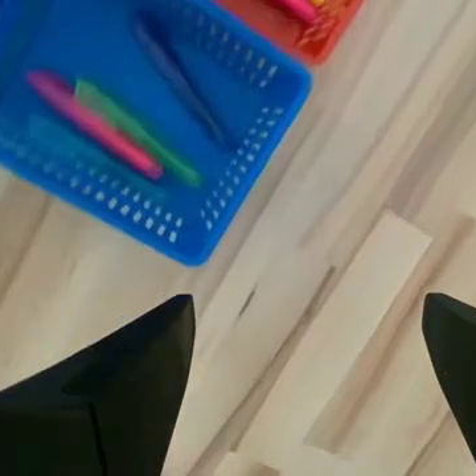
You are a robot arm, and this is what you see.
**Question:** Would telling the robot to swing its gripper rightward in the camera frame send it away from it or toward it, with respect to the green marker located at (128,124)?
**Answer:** away from it

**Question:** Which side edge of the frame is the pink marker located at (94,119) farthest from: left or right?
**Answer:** right

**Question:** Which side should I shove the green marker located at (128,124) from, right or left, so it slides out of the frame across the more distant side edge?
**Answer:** left

